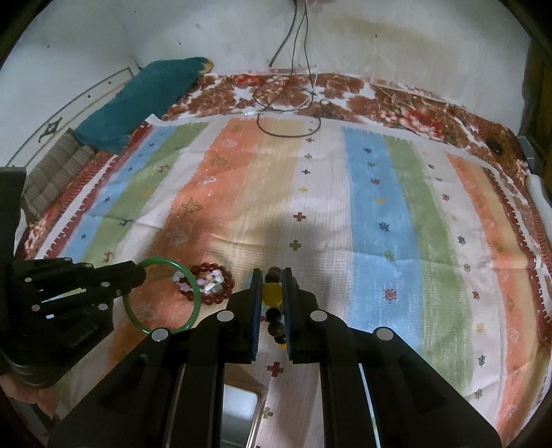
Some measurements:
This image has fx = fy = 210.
The camera sees the spot at pixel [355, 157] at a depth of 428 mm.
The distance of the spot at pixel [385, 189] from the spot at pixel [300, 93] is about 488 mm.
From the look of it, the spot at pixel [342, 69] is 655 mm from the camera.
